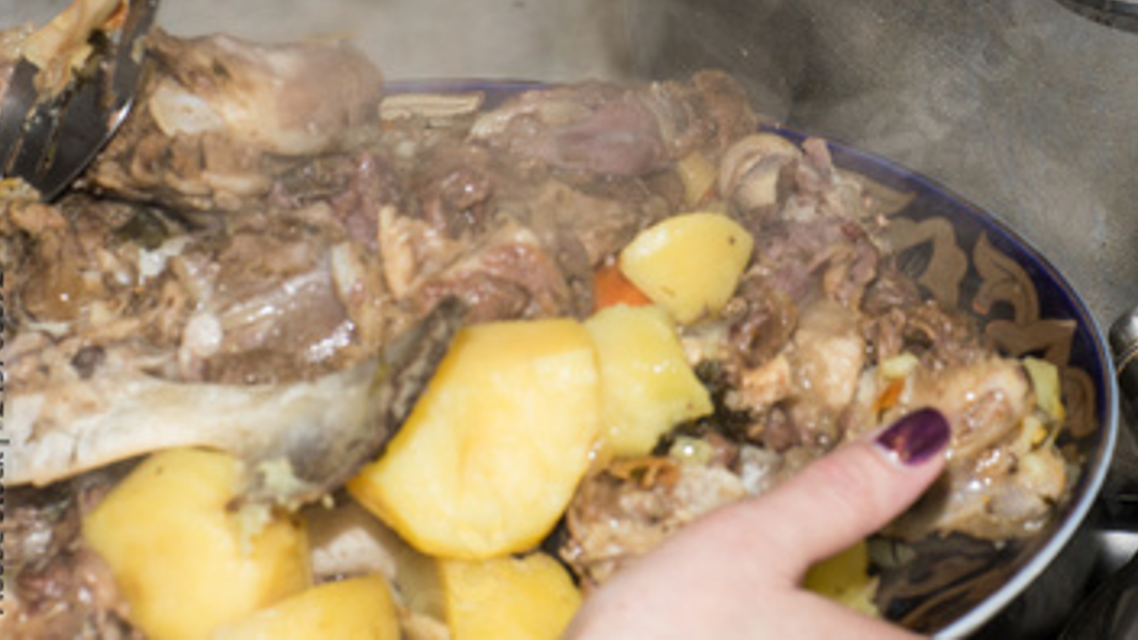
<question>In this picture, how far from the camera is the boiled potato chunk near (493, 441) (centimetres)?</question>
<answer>Roughly 69.7 centimetres.</answer>
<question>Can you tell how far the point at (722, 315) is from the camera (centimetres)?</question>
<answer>Maybe 75.2 centimetres.</answer>
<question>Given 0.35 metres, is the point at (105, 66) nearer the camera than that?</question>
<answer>no</answer>
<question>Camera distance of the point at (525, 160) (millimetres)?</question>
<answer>788 millimetres or so.</answer>
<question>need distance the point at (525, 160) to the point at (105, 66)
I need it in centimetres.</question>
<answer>Looks like 11.7 centimetres.</answer>
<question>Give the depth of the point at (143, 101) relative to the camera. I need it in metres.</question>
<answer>The point at (143, 101) sits about 0.755 metres away.</answer>
